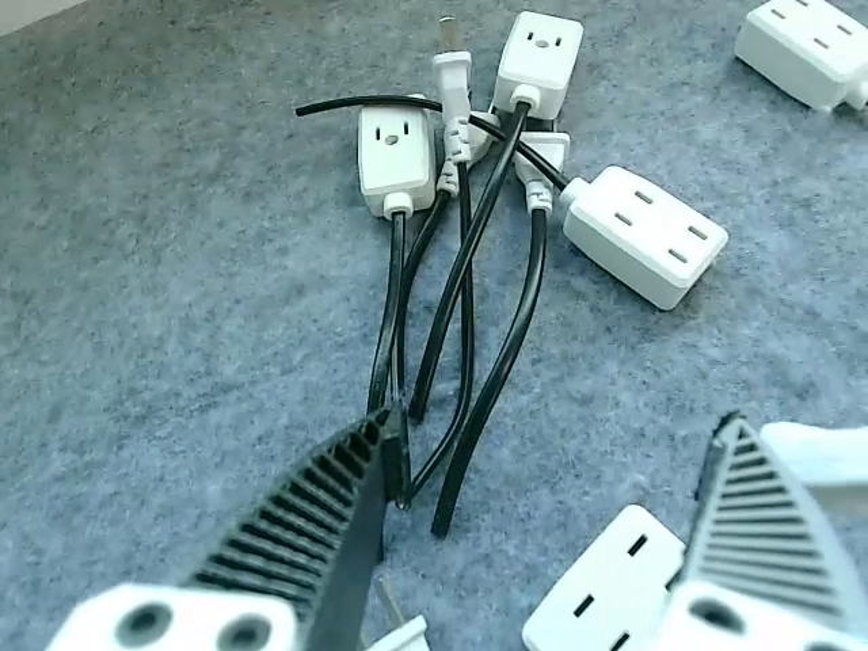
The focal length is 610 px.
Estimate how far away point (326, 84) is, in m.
0.290
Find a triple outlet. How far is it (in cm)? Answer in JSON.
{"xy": [646, 232], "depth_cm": 20.8}
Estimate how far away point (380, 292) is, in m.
0.234
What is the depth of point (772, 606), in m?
0.071
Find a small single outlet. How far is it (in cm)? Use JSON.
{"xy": [396, 145], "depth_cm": 24.7}
